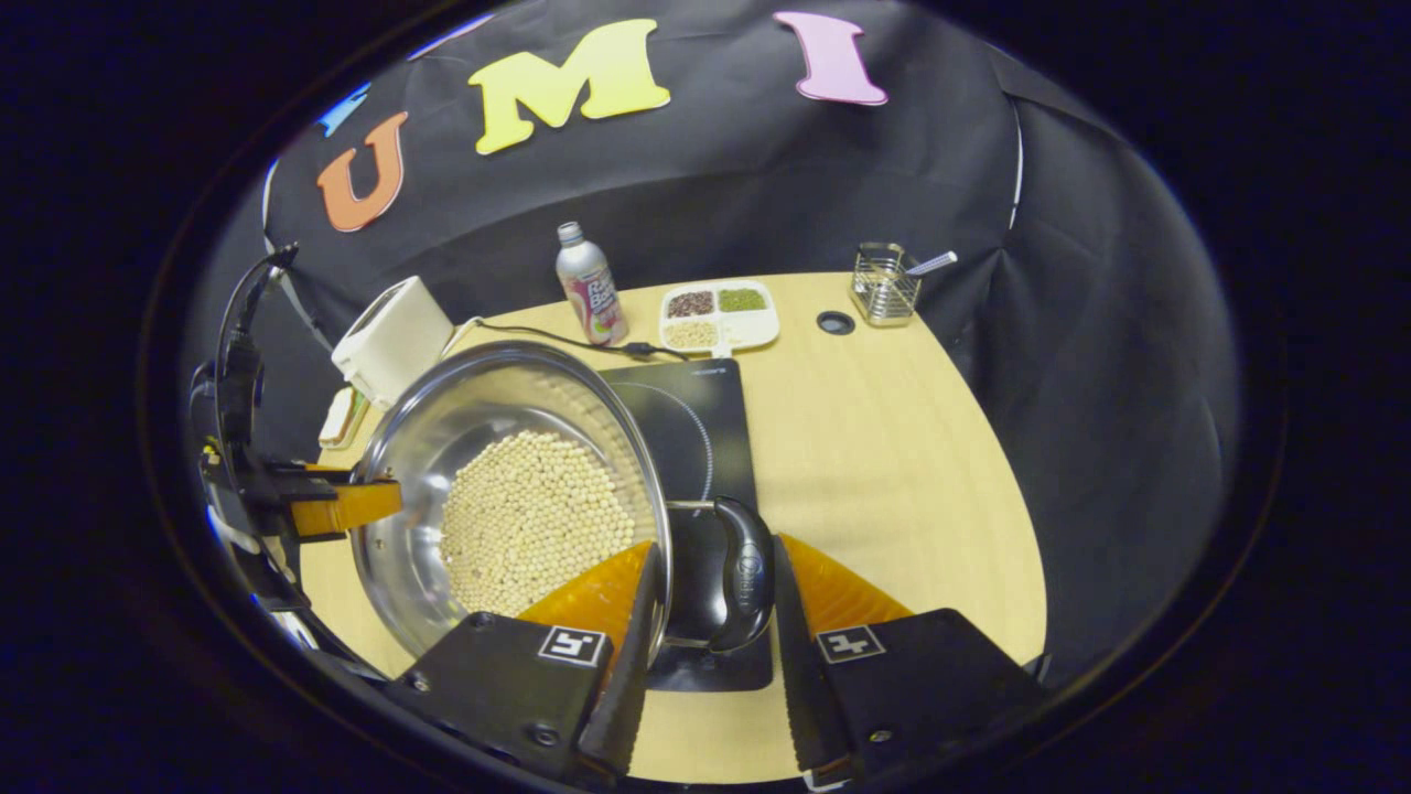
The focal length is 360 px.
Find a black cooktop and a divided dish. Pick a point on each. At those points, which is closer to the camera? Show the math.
Black cooktop: pixel (689, 425), depth ~ 31.2 cm
Divided dish: pixel (717, 314), depth ~ 47.0 cm
Compare the depths: 31.2 < 47.0
Closer to the camera: black cooktop
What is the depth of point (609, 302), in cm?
42.9
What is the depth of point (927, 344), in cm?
40.8
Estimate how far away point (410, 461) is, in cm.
20.1
